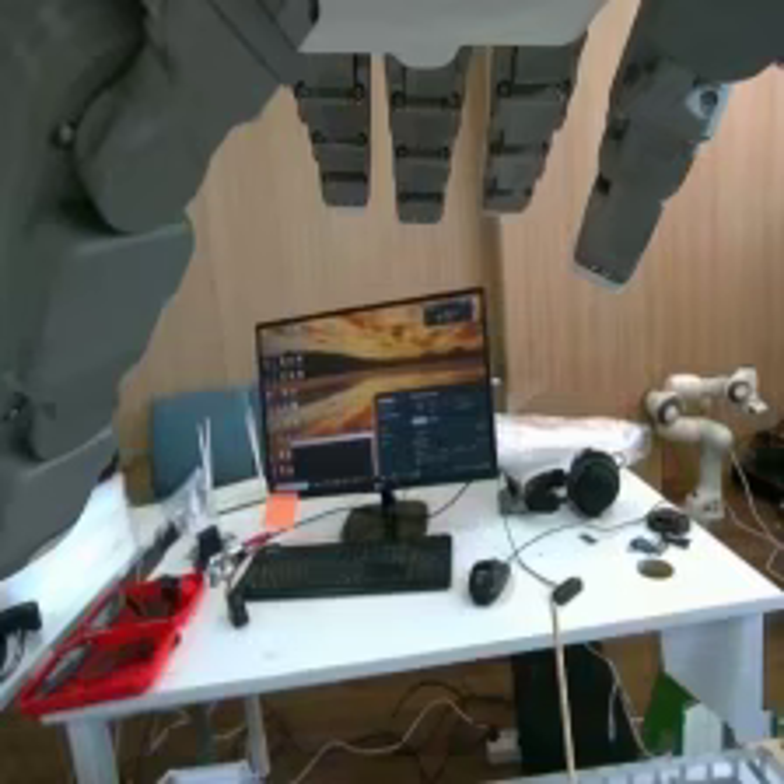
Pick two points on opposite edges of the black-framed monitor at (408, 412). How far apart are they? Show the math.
Actual size ≈ 54.3 cm
Edges: (262, 423), (493, 407)
Apparent size = √((493 − 262)² + (423 − 407)²) = 232 px
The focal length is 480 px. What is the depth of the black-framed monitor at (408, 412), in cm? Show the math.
Depth = focal length × actual size ÷ apparent size = 480 × 54.3 ÷ 232 = 112.3 cm
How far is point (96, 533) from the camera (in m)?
1.204
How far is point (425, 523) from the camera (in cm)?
110.3
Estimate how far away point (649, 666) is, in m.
1.781
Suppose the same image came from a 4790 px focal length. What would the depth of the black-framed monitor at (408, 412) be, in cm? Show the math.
Depth = focal length × actual size ÷ apparent size = 4790 × 54.3 ÷ 232 = 1121.1 cm
